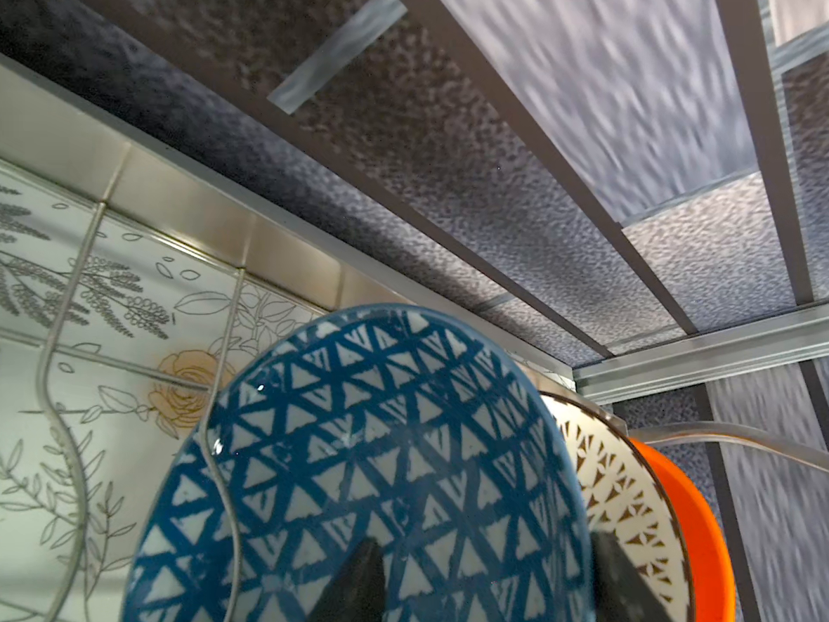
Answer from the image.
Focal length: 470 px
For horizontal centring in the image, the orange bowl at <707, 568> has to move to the left.
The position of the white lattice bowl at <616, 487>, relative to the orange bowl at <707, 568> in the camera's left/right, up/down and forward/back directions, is 4.3 cm to the left, 3.9 cm up and 2.0 cm back.
